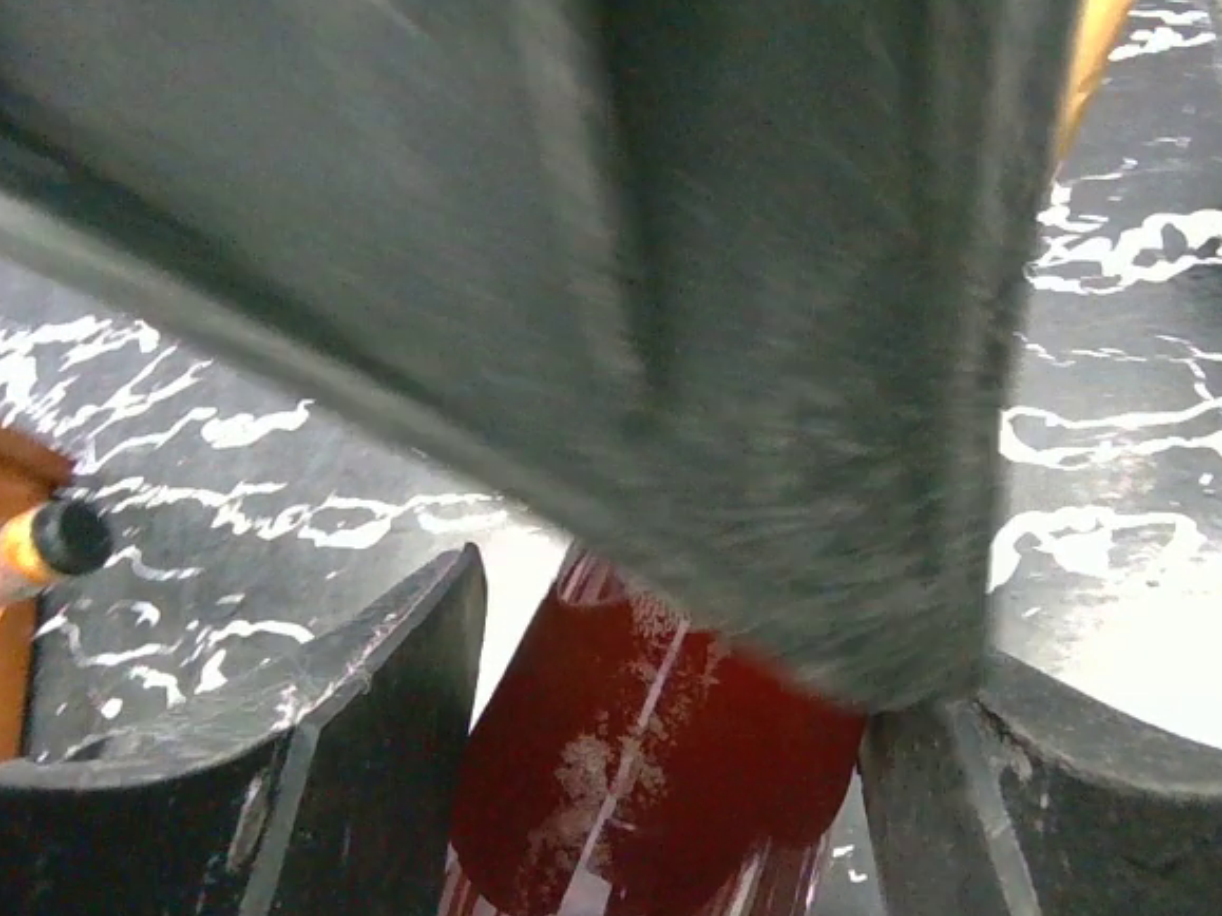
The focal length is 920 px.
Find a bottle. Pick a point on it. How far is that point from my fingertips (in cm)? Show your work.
Where the fingertips would meet: pixel (660, 582), depth ≈ 14.9 cm
Bottle: pixel (657, 765), depth ≈ 10.2 cm
Forward = object depth - fingertip depth = 10.2 - 14.9 = -4.7 cm
Right of the fingertips ≈ 0.0 cm
Down from the fingertips ≈ 1.5 cm
Straight-line distance = sqrt(forward^2 + right^2 + down^2) = sqrt((-4.7)^2 + 0.0^2 + 1.5^2) = 4.9 cm
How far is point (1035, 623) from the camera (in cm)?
27.7
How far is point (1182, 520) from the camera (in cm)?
27.7
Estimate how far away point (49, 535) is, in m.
0.33
